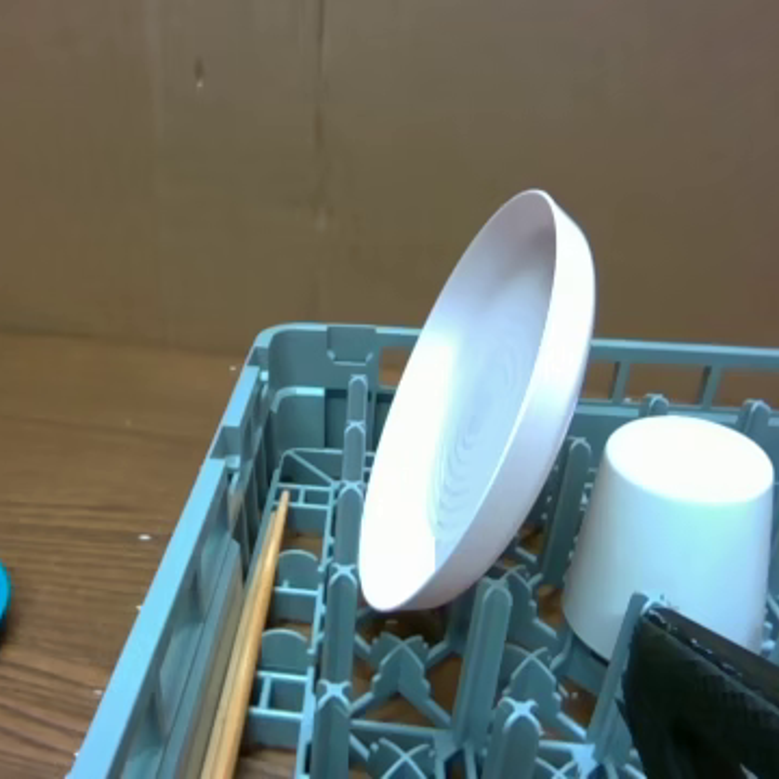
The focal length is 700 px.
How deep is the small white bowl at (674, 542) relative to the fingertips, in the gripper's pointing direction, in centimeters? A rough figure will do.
13 cm.
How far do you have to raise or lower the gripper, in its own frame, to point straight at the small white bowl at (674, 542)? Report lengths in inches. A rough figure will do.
Down by 3 in.
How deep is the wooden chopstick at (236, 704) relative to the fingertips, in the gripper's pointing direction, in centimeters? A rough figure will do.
12 cm.
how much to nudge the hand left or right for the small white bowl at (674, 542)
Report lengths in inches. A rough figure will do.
Right by 5 in.
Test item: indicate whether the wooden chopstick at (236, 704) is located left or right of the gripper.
Left.
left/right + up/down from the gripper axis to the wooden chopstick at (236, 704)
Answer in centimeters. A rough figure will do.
Left by 2 cm / down by 15 cm.
